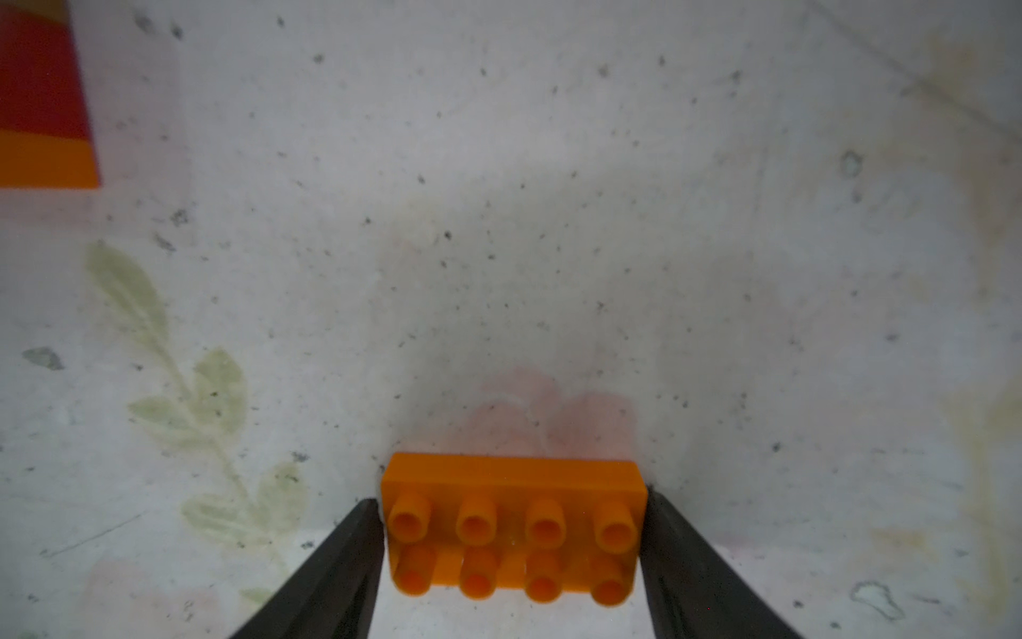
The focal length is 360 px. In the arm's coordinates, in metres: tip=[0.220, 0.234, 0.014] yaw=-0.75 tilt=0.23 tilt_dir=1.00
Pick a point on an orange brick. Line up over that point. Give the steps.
Orange brick: pixel (514, 475)
Spot straight below the gripper: (508, 517)
Error right in the image ≈ 0.001 m
Error up in the image ≈ 0.015 m
Image right, in the arm's axes = (cos(yaw), sin(yaw)) = (cos(-0.75), sin(-0.75)) = (0.732, -0.682)
Image up, in the arm's axes = (-sin(yaw), cos(yaw)) = (0.682, 0.732)
Move = error right · image right + error up · image up = 0.001 · (0.732, -0.682) + 0.015 · (0.682, 0.732) = (0.011, 0.010) m
Target = tip + move = (0.220, 0.234) + (0.011, 0.010) = (0.231, 0.244) m
Distance to move = √(0.011² + 0.010²) = 0.015 m
Lined up before the move (within 0.02 m)? 0.015 < 0.02, so yes
